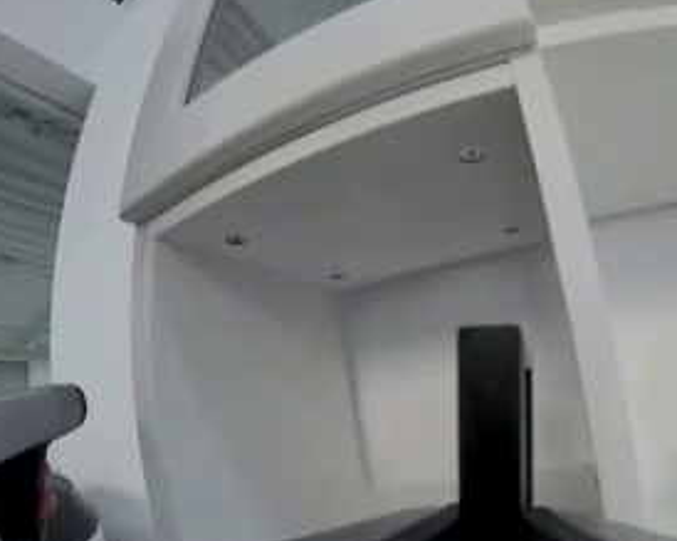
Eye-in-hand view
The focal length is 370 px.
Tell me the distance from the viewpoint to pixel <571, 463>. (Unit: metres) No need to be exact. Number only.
0.28
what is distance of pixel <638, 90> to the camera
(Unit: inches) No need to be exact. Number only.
6
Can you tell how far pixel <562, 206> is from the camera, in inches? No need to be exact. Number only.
5
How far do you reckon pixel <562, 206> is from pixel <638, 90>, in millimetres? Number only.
113
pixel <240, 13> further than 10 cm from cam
Yes
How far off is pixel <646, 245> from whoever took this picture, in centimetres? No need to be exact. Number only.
28
